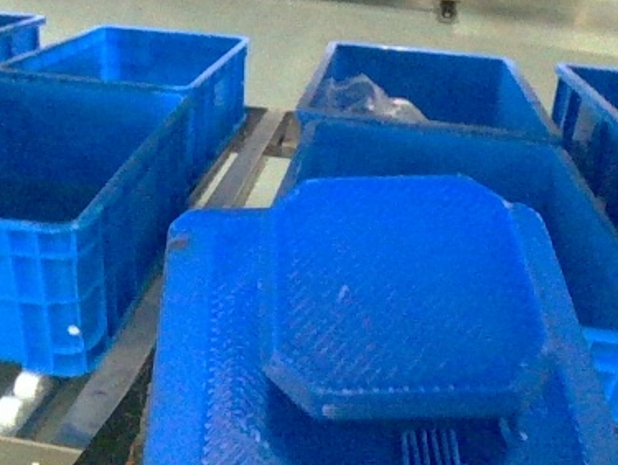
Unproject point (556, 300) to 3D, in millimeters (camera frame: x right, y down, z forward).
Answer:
(25, 7, 69)

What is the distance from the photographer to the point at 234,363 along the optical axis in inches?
2.57

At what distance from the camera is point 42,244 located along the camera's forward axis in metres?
0.540

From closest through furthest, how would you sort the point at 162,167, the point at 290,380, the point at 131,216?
the point at 290,380 < the point at 131,216 < the point at 162,167

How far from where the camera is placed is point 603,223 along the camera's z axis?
2.072 feet

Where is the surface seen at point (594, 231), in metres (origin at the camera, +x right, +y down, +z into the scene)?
(0.274, -0.001, 0.647)

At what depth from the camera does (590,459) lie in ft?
0.210

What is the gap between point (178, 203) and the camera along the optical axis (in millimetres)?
900

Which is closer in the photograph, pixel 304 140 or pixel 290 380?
pixel 290 380

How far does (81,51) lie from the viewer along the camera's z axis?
1205 millimetres

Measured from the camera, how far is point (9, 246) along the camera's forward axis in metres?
0.539

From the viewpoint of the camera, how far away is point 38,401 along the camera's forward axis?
23.40 inches

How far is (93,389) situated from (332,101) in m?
0.645

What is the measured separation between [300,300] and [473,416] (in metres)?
0.019

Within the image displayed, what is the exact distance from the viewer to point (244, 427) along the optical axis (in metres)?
0.062

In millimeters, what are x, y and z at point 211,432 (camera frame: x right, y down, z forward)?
(-9, 19, 62)

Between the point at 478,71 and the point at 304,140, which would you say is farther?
the point at 478,71

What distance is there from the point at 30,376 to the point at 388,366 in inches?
24.19

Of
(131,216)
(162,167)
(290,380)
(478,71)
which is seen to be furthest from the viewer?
(478,71)

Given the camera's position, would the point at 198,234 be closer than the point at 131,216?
Yes

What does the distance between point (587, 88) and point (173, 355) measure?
111.5 centimetres
